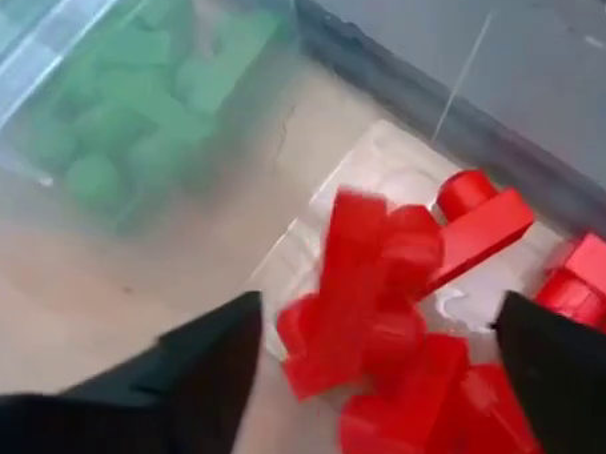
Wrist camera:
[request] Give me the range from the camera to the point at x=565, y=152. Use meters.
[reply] around 0.193m
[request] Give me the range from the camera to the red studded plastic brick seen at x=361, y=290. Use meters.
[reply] around 0.120m
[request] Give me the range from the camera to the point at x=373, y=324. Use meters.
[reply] around 0.117m
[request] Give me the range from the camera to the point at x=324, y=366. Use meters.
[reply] around 0.117m
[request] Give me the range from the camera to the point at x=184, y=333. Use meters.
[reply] around 0.080m
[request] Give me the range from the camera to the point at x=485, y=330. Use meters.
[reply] around 0.204m
